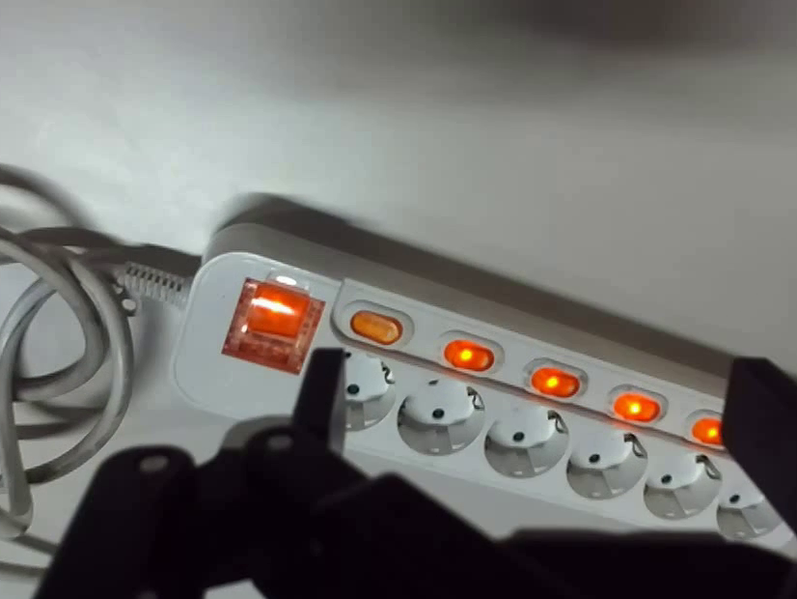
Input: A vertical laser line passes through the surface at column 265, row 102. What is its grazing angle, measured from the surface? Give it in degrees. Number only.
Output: 90
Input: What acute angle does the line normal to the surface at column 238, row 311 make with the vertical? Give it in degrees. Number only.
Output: 5
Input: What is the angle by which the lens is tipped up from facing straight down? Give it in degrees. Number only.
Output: 25
